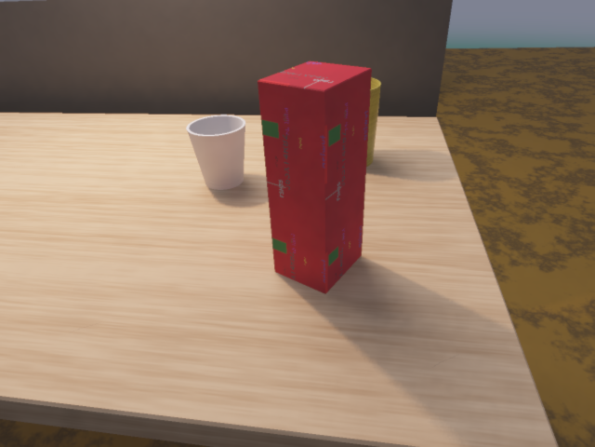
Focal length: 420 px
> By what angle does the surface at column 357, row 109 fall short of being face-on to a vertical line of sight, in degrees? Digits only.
90
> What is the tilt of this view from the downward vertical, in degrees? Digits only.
57
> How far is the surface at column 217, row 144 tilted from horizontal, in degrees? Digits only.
82
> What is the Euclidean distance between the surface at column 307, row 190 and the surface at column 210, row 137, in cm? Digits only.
21.9
